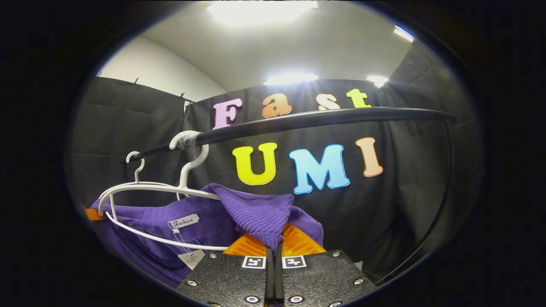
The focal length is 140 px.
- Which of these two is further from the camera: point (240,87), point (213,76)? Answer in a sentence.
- Between point (240,87) and point (213,76), the one lying at greater depth is point (240,87).
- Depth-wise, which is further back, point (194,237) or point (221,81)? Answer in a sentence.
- Of the pair point (194,237) and point (221,81), the one farther out is point (221,81).
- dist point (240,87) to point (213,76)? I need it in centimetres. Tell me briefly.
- Straight-line distance, point (240,87) to point (213,76): 75.1 cm.
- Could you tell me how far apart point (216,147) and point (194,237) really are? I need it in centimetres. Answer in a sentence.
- Between point (216,147) and point (194,237), the distance is 90.8 cm.
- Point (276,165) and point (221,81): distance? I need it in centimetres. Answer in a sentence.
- The distance from point (276,165) to point (221,81) is 259.1 cm.
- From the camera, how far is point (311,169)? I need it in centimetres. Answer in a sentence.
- The range from the camera to point (311,169) is 81.8 cm.
